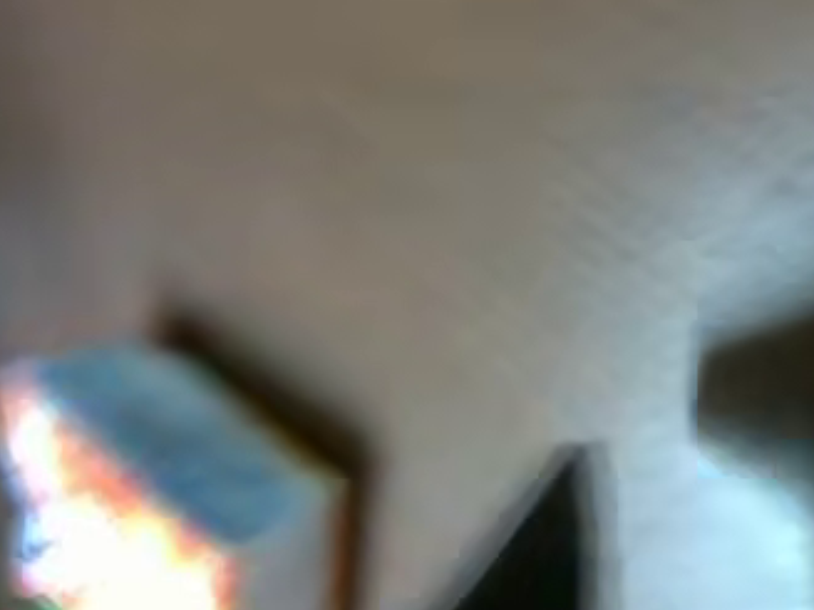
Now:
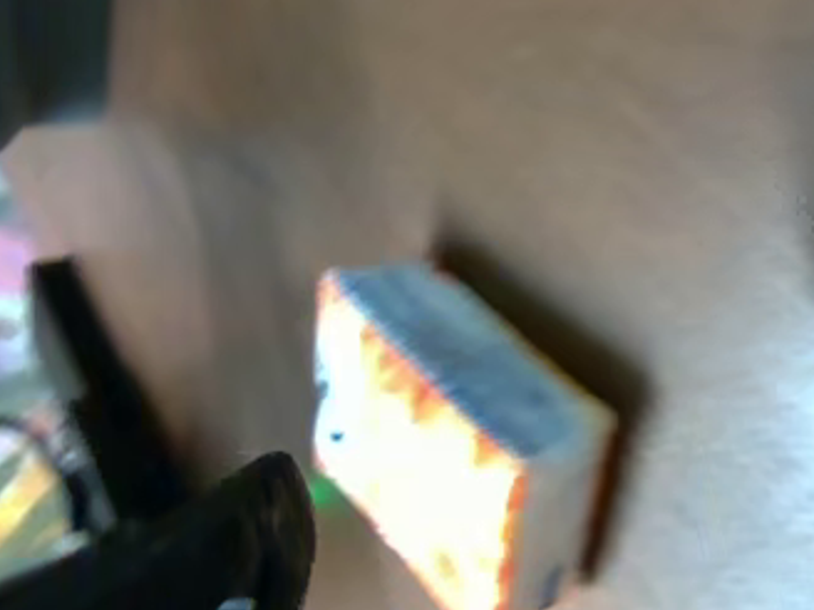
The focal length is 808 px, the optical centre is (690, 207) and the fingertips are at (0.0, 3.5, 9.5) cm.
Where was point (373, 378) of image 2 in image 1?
[64, 479]
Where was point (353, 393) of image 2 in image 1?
[49, 496]
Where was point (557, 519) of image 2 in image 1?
[289, 596]
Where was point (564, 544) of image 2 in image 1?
out of view
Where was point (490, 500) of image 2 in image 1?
[199, 596]
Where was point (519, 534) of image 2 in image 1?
out of view
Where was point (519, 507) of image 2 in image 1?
[235, 596]
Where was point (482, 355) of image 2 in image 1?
[193, 438]
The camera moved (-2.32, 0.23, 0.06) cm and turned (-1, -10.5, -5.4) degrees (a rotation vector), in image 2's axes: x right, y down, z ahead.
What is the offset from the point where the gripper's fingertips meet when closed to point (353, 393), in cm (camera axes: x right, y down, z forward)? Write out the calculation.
Same point in image 1: (49, 496)
Lens distortion: small
Corrected for the turn = (49, 496) rotated by (1, 10.5, 5.4) degrees = (244, 400)
Shift in x = 244 - 353 = -109 px
Pixels from centre = 244 - 690 = -446 px
Depth = (focal length * move right - pixels from centre * move ahead) / shift = (808 * (-2.32) - (-446) * 0.06) / (-109) = (-1874.56 - (-26.76)) / (-109) = -1847.8 / (-109) = 17.0 cm
Right of the camera = (x - centre x) * depth / focal length = (353 - 690) * 17.0 / 808 = -7.1 cm
Down from the camera = (y - centre y) * depth / focal length = (393 - 207) * 17.0 / 808 = 3.9 cm
Offset = (right, down, depth) - fingertips = (-7.1, 3.9, 17.0) - (0.0, 3.5, 9.5) = (-7.1, 0.4, 7.5) cm
Between the fingers? no
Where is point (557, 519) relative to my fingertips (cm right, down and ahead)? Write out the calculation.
Same point in image 1: (289, 596)
Lens distortion: small
Corrected for the turn = (289, 596) rotated by (1, 10.5, 5.4) degrees = (431, 522)
Shift in x = 431 - 557 = -126 px
Pixels from centre = 431 - 690 = -259 px
Depth = (focal length * move right - pixels from centre * move ahead) / shift = (808 * (-2.32) - (-259) * 0.06) / (-126) = (-1874.56 - (-15.54)) / (-126) = -1859.02 / (-126) = 14.8 cm
Right of the camera = (x - centre x) * depth / focal length = (557 - 690) * 14.8 / 808 = -2.4 cm
Down from the camera = (y - centre y) * depth / focal length = (519 - 207) * 14.8 / 808 = 5.7 cm
Offset = (right, down, depth) - fingertips = (-2.4, 5.7, 14.8) - (0.0, 3.5, 9.5) = (-2.4, 2.2, 5.3) cm
Between the fingers? no
